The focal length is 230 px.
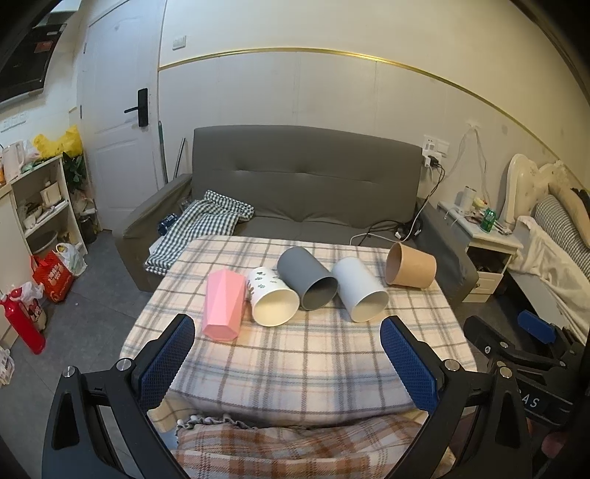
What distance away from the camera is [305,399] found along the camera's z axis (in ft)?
0.787

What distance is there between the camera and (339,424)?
0.222 metres

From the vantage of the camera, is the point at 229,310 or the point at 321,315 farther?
the point at 321,315

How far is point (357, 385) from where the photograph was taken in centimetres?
25.6

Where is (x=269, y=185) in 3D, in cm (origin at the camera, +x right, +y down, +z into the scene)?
(-8.6, -32.1, 104.8)

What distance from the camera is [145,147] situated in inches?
44.32

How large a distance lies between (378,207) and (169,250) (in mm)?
948

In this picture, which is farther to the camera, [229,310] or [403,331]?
[229,310]

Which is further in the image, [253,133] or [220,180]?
[220,180]

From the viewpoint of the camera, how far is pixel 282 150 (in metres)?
0.975

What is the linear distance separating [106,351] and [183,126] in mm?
1235

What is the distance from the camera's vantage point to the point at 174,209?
3.316 ft

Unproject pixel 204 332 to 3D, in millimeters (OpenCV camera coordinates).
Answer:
(-116, 112, 290)

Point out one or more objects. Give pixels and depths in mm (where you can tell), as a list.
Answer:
- white patterned cup (271, 297): 326 mm
- plaid-covered table (295, 354): 299 mm
- folded plaid blanket (295, 450)
- dark grey cup (306, 278): 342 mm
- grey sofa (302, 191): 1039 mm
- tan cup (411, 265): 380 mm

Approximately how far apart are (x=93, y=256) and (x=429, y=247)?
2143 mm

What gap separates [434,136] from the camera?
35.36 inches

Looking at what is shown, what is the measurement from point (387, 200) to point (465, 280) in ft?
1.795

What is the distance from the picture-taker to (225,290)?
315 mm
